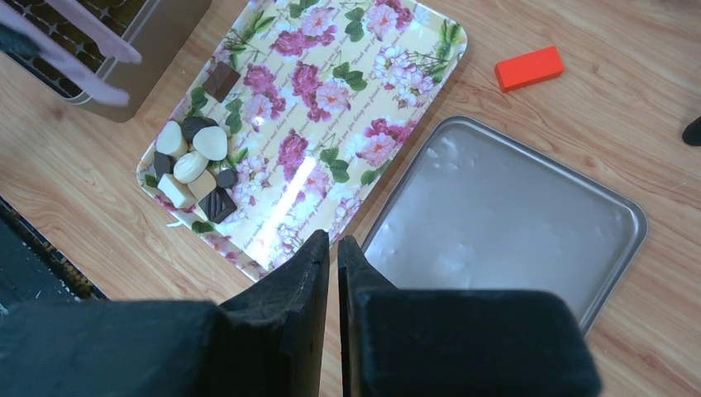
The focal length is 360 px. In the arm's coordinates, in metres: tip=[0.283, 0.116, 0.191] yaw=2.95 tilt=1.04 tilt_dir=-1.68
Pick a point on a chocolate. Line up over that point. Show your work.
Chocolate: pixel (225, 76)
Where the gripper would land: (371, 247)
Offset right in the image ≈ -0.141 m
Offset up in the image ≈ 0.168 m
Image right, in the arm's axes = (cos(yaw), sin(yaw)) = (cos(2.95), sin(2.95)) = (-0.982, 0.190)
Image up, in the arm's axes = (-sin(yaw), cos(yaw)) = (-0.190, -0.982)
Move = offset right × image right + offset up × image up = -0.141 × (-0.982, 0.190) + 0.168 × (-0.190, -0.982) = (0.107, -0.192) m
Goal = tip + move = (0.283, 0.116) + (0.107, -0.192) = (0.390, -0.076) m
Length of the move = √(0.107² + (-0.192)²) = 0.220 m
Lined up before the move (within 0.02 m)? 0.220 ≥ 0.02, so no
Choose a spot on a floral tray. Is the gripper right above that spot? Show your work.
Floral tray: pixel (344, 64)
Where the gripper would land: (371, 247)
Offset right in the image ≈ -0.022 m
Offset up in the image ≈ 0.176 m
Image right, in the arm's axes = (cos(yaw), sin(yaw)) = (cos(2.95), sin(2.95)) = (-0.982, 0.190)
Image up, in the arm's axes = (-sin(yaw), cos(yaw)) = (-0.190, -0.982)
Move = offset right × image right + offset up × image up = -0.022 × (-0.982, 0.190) + 0.176 × (-0.190, -0.982) = (-0.012, -0.177) m
Goal = tip + move = (0.283, 0.116) + (-0.012, -0.177) = (0.271, -0.061) m
Length of the move = √((-0.012)² + (-0.177)²) = 0.177 m
Lined up (within 0.02 m)? 0.177 ≥ 0.02, so no
